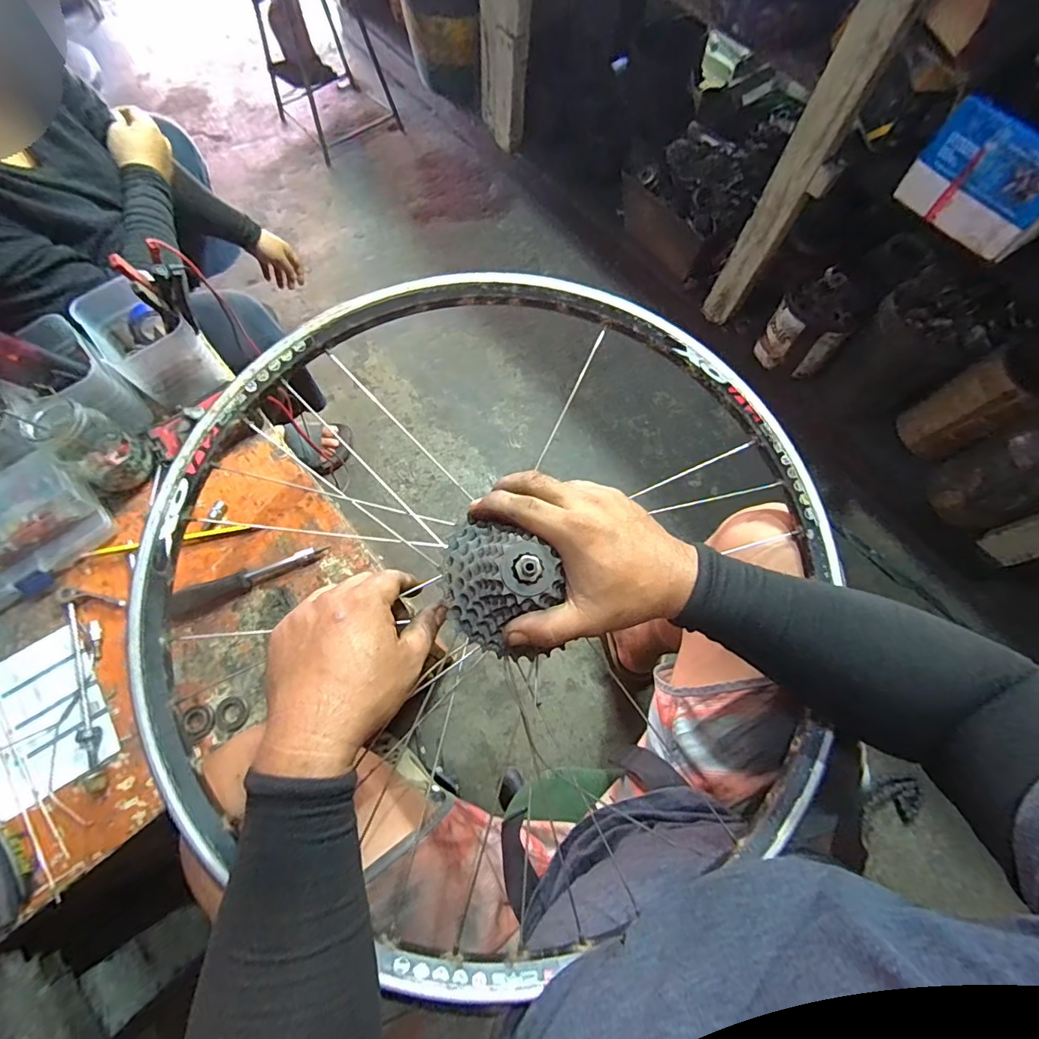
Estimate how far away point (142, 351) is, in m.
0.52
